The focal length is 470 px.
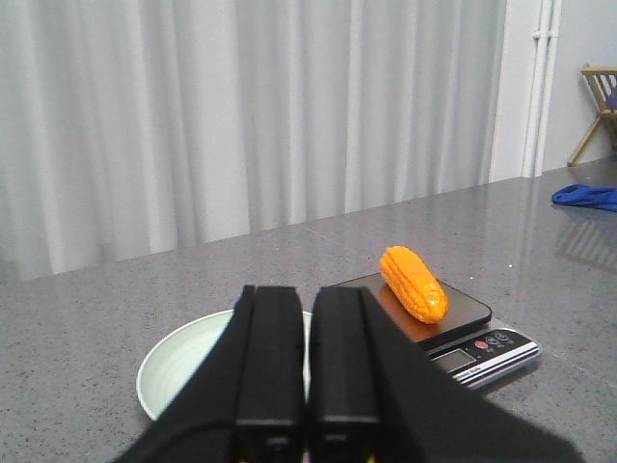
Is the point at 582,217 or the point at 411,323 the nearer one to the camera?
the point at 411,323

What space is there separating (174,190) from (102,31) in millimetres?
260

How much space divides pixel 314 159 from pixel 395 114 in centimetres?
21.8

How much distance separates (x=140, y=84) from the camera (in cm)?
71.0

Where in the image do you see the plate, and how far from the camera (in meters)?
[184,362], 0.471 meters

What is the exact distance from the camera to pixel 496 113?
3.854ft

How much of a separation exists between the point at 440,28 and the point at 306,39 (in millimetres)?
339

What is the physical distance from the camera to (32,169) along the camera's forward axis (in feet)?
2.21

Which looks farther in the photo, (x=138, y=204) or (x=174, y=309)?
(x=138, y=204)

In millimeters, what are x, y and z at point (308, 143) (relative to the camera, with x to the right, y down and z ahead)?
(-3, -128, 902)

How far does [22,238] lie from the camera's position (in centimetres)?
69.9

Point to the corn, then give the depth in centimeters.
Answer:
[414,282], 48.4 centimeters

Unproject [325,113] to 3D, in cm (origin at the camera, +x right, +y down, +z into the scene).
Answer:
(3.1, -18.6, 91.0)

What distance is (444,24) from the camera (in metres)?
1.02

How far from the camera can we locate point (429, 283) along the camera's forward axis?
0.48 m

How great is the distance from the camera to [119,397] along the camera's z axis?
17.09 inches

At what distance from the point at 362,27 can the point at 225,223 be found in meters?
0.45

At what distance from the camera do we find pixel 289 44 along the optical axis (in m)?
0.82

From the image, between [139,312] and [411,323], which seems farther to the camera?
[139,312]
